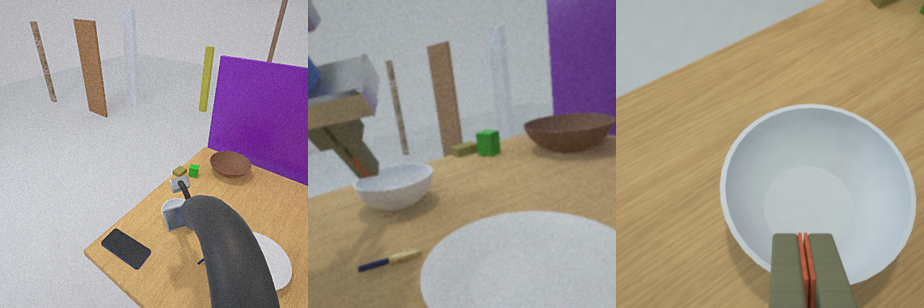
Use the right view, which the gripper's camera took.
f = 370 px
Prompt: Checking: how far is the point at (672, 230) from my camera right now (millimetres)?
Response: 236mm.

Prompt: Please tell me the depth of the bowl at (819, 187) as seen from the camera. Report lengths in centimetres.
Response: 25.1cm.

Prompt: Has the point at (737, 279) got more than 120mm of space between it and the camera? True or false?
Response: True.

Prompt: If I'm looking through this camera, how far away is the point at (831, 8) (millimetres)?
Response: 341mm.

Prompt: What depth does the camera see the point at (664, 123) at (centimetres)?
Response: 27.2cm.

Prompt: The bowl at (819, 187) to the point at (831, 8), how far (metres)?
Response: 0.183m.

